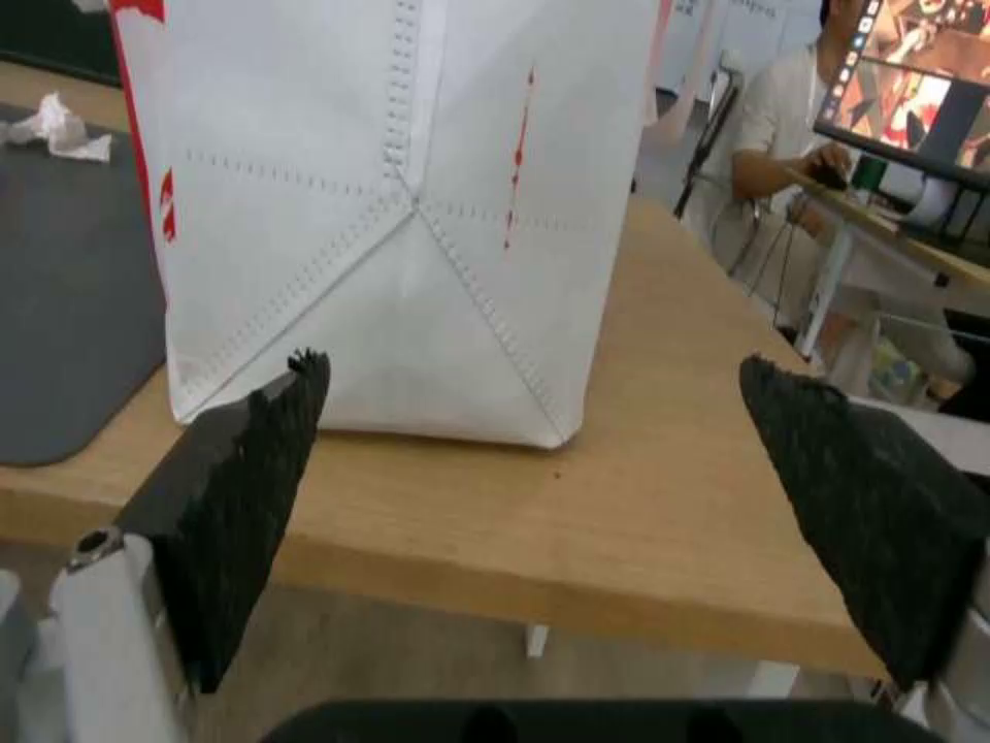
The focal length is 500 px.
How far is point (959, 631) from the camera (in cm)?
7.4
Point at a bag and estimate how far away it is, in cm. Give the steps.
Location: (413, 207)
Endpoints: (152, 224), (623, 224)
Apparent size = 623 − 152 = 471 px
Actual size ≈ 21.1 cm
Distance = focal length × actual size ÷ apparent size = 500 × 21.1 ÷ 471 = 22.4 cm
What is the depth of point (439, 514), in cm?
23.3
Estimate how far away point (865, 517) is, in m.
0.088
